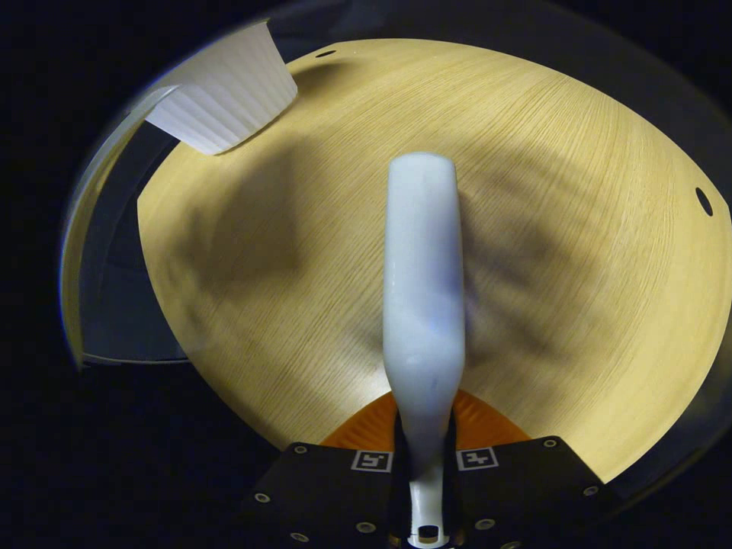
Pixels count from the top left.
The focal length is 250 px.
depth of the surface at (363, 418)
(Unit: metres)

Around 0.094 m

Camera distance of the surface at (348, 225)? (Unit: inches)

Around 6.6 in

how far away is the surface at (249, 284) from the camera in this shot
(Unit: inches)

Around 7.4 in

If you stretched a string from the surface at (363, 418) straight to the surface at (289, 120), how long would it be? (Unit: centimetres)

Around 29.9 cm

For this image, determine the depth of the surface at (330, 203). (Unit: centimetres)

Around 17.4 cm

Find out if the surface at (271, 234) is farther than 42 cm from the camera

No

